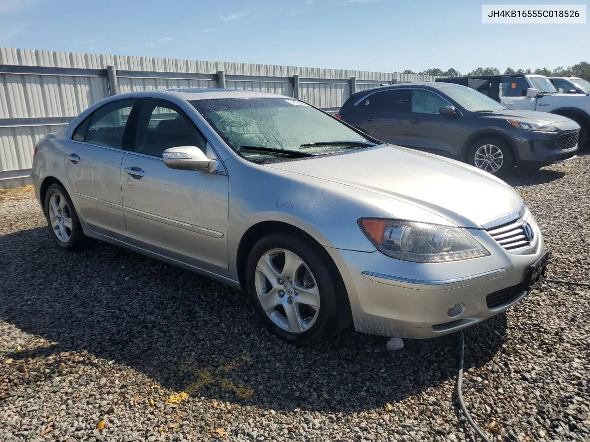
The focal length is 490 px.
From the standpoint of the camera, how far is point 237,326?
11.2ft

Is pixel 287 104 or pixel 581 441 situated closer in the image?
pixel 581 441

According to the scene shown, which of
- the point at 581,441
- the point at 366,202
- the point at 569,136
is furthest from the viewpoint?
the point at 569,136

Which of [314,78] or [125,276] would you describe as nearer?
[125,276]

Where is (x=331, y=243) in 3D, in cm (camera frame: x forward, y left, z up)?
(275, -21, -13)

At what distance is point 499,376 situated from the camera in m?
2.75

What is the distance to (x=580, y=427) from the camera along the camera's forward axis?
2.33 m

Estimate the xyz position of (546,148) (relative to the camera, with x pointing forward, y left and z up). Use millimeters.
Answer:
(8180, -4226, 1212)

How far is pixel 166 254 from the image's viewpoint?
12.6 ft

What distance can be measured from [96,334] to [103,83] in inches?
323

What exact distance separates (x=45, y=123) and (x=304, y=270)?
8.24 metres

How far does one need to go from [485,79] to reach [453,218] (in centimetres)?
1179

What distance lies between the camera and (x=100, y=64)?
10039 millimetres

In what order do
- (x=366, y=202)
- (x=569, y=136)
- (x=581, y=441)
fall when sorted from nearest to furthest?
(x=581, y=441) < (x=366, y=202) < (x=569, y=136)

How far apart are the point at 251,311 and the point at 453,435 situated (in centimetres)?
172

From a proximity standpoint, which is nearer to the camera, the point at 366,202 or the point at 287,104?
the point at 366,202

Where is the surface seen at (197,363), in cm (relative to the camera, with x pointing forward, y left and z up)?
(296, 59, -87)

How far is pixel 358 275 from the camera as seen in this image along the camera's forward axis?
2686 mm

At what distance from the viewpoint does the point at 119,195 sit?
161 inches

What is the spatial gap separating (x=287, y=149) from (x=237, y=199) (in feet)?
2.03

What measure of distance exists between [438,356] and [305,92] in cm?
1291

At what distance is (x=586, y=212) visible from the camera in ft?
20.5

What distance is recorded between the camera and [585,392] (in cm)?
258
